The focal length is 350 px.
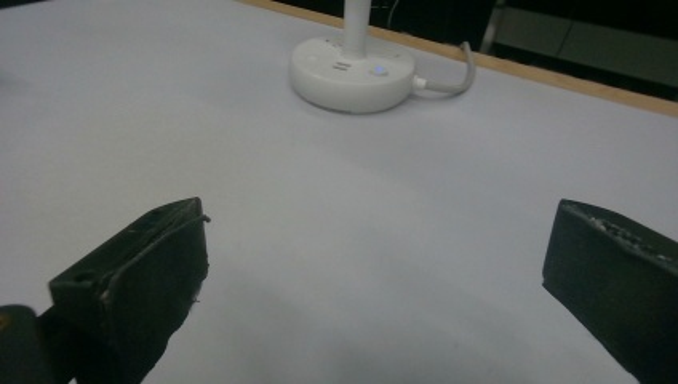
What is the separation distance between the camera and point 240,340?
0.505ft

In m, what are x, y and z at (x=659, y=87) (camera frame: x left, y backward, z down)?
(-1.191, -1.282, -0.387)

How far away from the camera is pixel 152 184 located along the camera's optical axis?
223 millimetres

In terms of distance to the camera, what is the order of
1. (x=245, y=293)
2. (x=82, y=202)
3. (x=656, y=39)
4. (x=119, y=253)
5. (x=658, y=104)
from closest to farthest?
(x=119, y=253)
(x=245, y=293)
(x=82, y=202)
(x=658, y=104)
(x=656, y=39)

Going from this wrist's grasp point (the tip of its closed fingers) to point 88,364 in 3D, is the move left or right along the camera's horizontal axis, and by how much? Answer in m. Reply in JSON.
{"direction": "left", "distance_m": 0.051}

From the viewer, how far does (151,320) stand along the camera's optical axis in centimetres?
6.5

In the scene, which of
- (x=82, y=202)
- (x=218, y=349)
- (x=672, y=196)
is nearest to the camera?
(x=218, y=349)

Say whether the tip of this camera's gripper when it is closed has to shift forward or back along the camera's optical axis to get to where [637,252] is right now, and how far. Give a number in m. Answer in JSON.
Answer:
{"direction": "back", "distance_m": 0.047}

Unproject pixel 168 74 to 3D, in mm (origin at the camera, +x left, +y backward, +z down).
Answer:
(165, -336, -114)

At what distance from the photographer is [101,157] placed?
24.1 cm

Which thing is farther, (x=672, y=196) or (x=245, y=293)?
(x=672, y=196)

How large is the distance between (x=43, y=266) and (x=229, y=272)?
0.308 feet

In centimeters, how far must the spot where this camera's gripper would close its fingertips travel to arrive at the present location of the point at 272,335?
8.2

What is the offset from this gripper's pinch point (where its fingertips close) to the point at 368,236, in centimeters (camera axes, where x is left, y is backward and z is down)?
(-0.9, -9.0, 1.9)

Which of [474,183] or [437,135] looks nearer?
[474,183]

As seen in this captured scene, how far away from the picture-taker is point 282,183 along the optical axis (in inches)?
9.09

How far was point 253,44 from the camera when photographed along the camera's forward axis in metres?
0.404

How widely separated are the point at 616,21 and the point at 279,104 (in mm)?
1620

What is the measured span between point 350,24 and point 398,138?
0.108m

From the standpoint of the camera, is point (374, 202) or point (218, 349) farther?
point (374, 202)

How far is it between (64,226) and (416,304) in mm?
198

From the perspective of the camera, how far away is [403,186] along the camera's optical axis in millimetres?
236

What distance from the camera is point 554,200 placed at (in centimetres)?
23.3

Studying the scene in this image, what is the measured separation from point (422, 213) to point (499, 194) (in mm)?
60

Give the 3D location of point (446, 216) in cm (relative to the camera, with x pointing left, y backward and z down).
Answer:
(-6.8, -21.7, 1.6)

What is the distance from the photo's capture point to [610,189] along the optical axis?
244mm

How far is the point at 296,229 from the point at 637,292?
159mm
